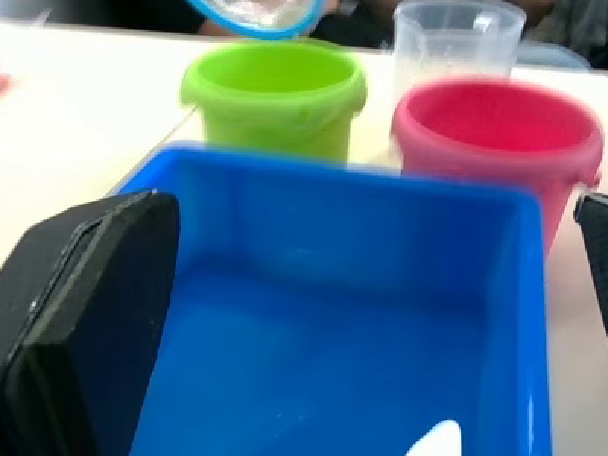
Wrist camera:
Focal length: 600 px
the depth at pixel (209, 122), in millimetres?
355 millimetres
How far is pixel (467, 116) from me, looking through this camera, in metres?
0.374 metres
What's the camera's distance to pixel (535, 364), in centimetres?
18.7 centimetres
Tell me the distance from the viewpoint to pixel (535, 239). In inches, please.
9.8 inches
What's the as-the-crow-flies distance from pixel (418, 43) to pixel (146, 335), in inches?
13.7 inches
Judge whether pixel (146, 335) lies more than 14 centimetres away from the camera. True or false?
False
